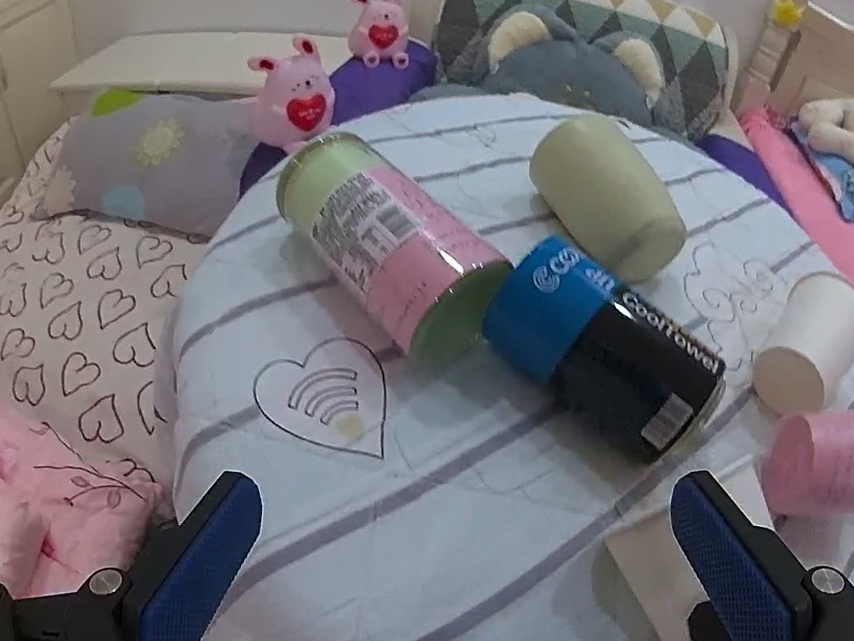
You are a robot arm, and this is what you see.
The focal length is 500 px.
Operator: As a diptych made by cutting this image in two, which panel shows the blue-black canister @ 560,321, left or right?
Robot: right
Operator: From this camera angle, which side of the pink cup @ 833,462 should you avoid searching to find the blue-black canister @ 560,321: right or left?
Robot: right
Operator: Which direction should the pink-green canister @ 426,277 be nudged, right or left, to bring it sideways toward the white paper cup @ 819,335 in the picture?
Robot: right
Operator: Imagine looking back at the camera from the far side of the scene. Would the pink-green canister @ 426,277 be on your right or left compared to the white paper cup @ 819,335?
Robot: right
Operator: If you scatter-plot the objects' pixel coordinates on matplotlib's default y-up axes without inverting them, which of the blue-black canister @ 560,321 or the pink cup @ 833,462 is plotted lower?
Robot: the blue-black canister
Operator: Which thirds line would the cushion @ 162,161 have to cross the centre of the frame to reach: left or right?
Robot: right
